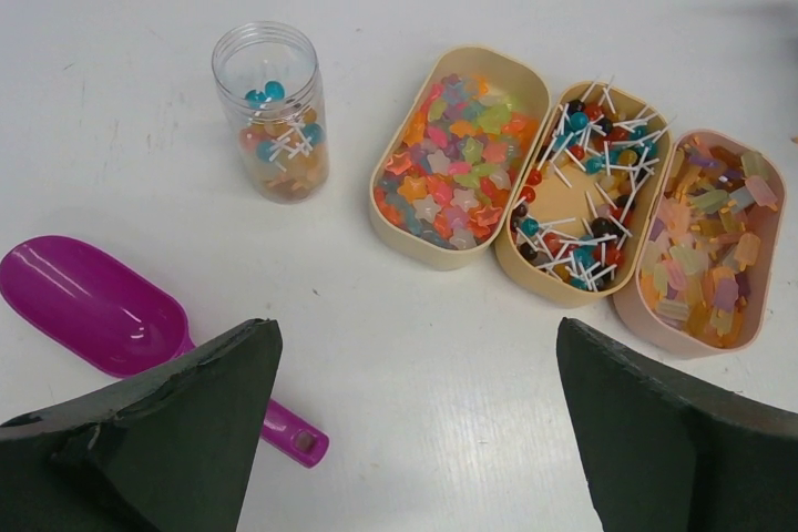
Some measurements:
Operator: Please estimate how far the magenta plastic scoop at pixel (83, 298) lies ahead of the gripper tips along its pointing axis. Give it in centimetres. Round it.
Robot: 9 centimetres.
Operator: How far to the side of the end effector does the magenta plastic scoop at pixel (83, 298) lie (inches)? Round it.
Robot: 8 inches left.
